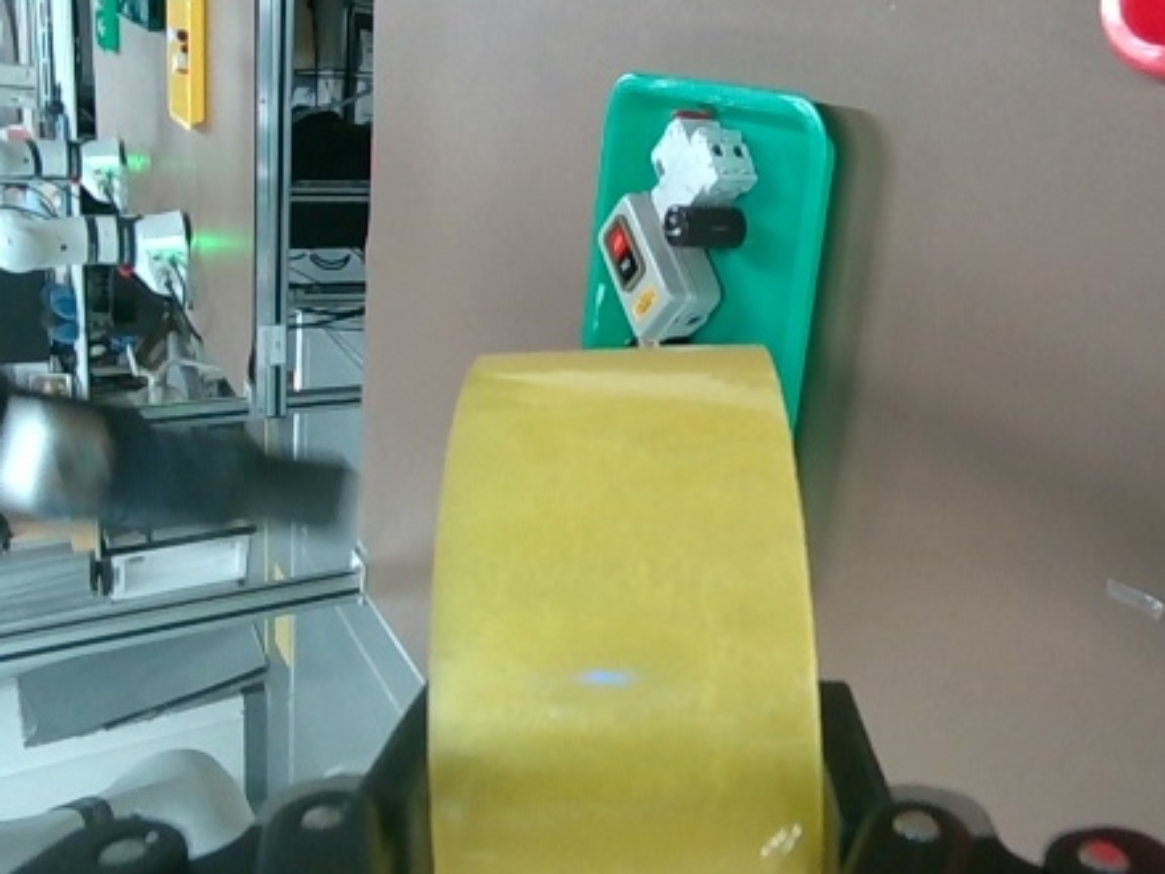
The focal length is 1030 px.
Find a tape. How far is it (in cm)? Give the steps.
Position in the image: (623, 724)
Endpoints: (430, 668), (814, 668)
Size in pixels = 814 - 430 = 384 px
Physical size: about 4.7 cm
Distance = focal length * physical size / size in pixels = 1030 * 4.7 / 384 = 12.6 cm
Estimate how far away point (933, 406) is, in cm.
60.4
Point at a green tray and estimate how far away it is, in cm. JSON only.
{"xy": [771, 274], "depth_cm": 70.9}
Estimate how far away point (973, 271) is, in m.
0.57
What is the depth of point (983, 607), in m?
0.58
